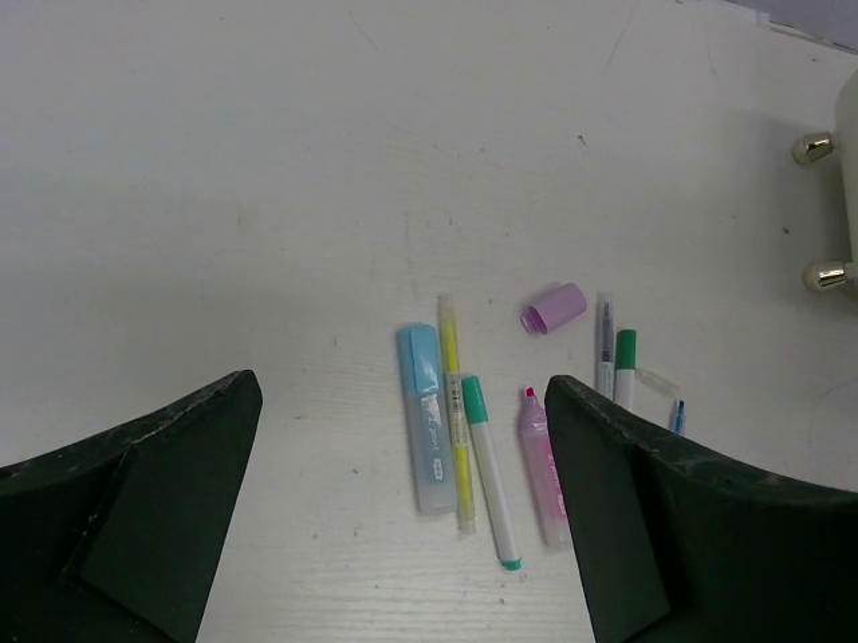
[request] Is the teal cap at (475, 405) inside 440 millimeters of the manipulator's finger tips?
a. Yes b. No
[reply] a
[request] Forward distance along the gripper's pointing direction, fingertips to the yellow pen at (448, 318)?
a. 147 millimeters b. 276 millimeters
[reply] a
[request] Is the target, the yellow pen, left or right of where the fingers are?
a. right b. left
[reply] a
[request] If the gripper moves 200 millimeters in the direction it points, is it still short of the blue marker at (421, 371), or not?
a. No b. Yes
[reply] a
[request] distance left right from fingers to the blue marker at (421, 371) (mm)?
[reply] Right: 6 millimeters
